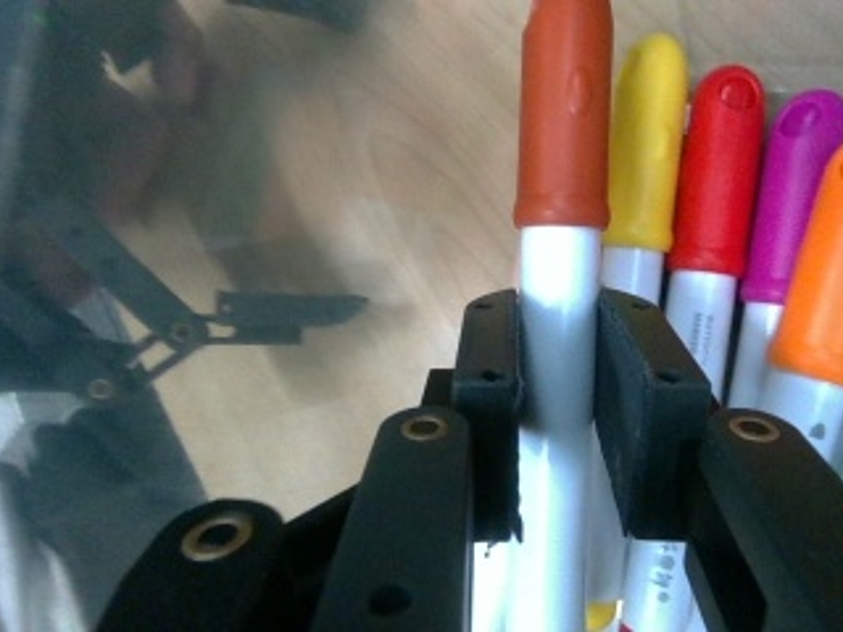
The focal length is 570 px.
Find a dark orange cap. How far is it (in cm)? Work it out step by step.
Pixel: (567, 119)
Endpoints: (520, 112), (610, 114)
Size in pixels = √((610 - 520)² + (114 - 112)²) = 90 px
Real size ≈ 1.6 cm
Depth = focal length × real size / size in pixels = 570 × 1.6 / 90 = 10.1 cm
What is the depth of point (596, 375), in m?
0.101
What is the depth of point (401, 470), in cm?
6.4
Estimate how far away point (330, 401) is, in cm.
18.8
